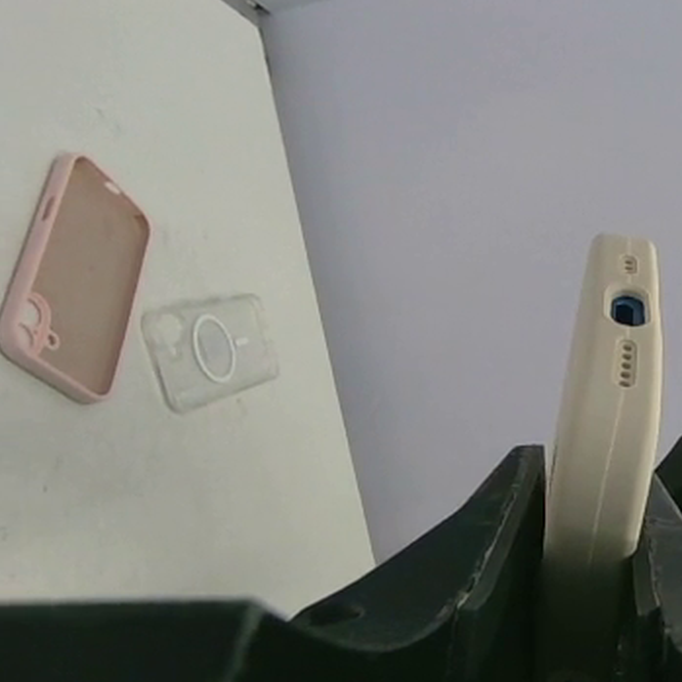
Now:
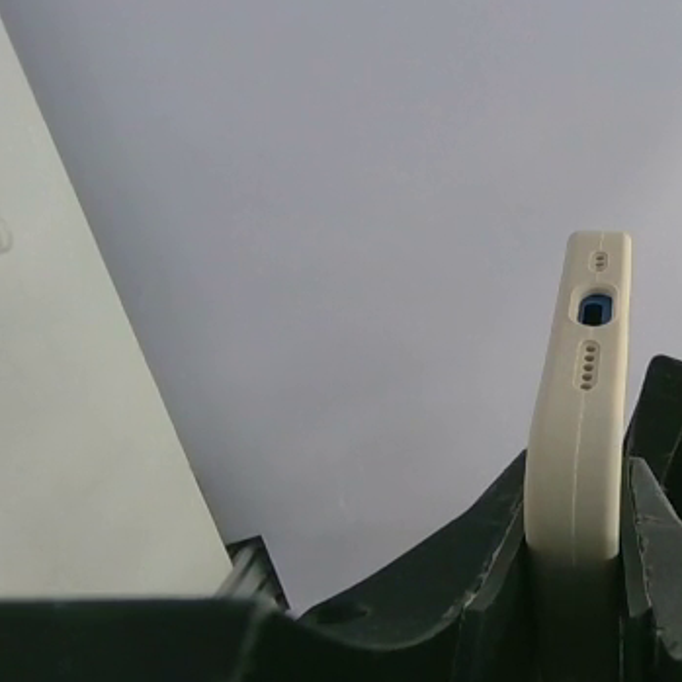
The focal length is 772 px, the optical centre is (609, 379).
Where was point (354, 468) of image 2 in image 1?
hidden
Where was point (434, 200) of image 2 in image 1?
hidden
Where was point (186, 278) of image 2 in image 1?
[397, 409]
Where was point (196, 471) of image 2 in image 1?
hidden
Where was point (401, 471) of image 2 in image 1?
hidden
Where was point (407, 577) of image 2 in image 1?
on the gripper
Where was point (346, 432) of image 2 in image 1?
hidden
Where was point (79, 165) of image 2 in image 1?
[328, 310]
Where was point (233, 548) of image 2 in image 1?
hidden
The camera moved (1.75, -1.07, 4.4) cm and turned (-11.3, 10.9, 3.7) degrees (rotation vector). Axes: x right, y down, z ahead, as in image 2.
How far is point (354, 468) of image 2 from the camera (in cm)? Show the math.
Same point in image 1: hidden, so can't triangulate
Depth by eye ≈ 82.0 cm
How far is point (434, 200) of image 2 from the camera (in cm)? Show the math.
Same point in image 1: hidden, so can't triangulate
Depth by eye ≈ 76.6 cm
